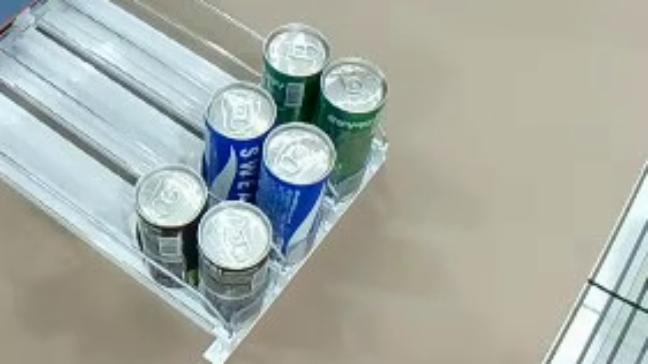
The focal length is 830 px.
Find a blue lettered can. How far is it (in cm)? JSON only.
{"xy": [296, 153], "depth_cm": 58.4}
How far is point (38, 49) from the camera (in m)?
0.783
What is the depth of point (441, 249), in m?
0.716
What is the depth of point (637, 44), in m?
0.840
